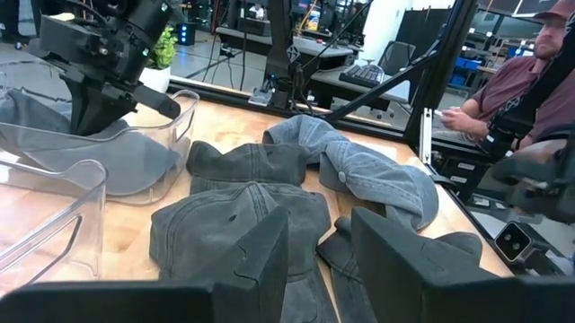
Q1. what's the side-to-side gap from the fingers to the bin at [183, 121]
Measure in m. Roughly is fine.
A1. That's 0.15m left.

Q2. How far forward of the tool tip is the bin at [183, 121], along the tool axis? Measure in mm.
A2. 289mm in the pointing direction.

